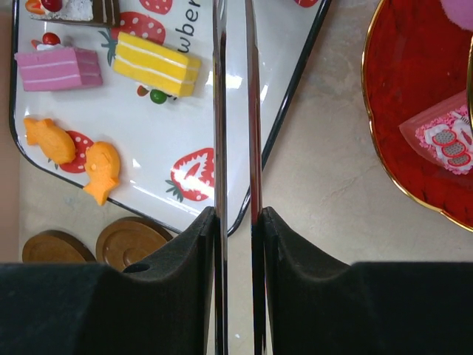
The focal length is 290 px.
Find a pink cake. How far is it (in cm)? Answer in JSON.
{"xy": [68, 68], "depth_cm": 25.2}
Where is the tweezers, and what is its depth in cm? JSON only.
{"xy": [260, 281], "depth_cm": 11.9}
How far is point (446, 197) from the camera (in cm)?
22.0
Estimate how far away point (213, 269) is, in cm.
11.5
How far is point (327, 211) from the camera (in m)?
0.27
